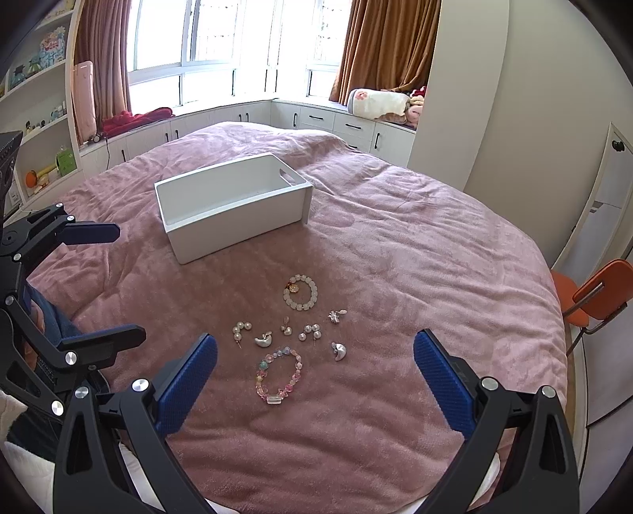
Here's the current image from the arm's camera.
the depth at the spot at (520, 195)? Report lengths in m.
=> approximately 1.016 m
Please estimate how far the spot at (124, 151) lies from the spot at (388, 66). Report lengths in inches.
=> approximately 87.3 in
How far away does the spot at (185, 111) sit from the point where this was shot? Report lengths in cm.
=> approximately 142.4 cm
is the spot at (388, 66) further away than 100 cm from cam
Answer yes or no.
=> yes
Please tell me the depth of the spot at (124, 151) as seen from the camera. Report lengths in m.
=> approximately 1.075 m
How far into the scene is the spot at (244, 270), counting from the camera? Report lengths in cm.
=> approximately 42.2 cm
